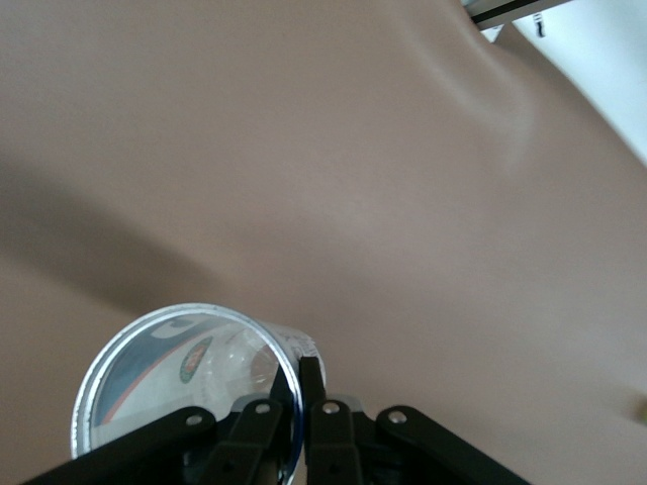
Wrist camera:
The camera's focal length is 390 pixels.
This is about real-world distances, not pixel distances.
Input: Please estimate how far pixel (413, 146) lies from pixel (627, 167). Answer in a sentence.
Output: It's about 38.7 centimeters.
Input: Could you estimate how far pixel (627, 167) is from the camera? Answer in a sentence.
Output: That's 60.3 centimeters.
Input: camera to pixel (394, 346) distance pls
Tell me briefly.
Output: Roughly 53.0 centimeters from the viewpoint.
Input: How far away from the viewer does pixel (185, 466) sit? Tell me briefly.
Output: 10.8 centimeters, roughly.
Input: Tell me the distance between the camera and pixel (282, 218). Tell me briefly.
Output: 43.3 centimeters from the camera.
Input: Find the distance between pixel (318, 148) and the camera. Answer in a sentence.
Output: The depth is 42.7 centimeters.
Input: How far does the camera sit from pixel (573, 73)? Tell me briefly.
Output: 52.2 centimeters from the camera.
Input: Find the distance between pixel (413, 146) and the camera. Answer in a sentence.
Output: I'd estimate 46.6 centimeters.
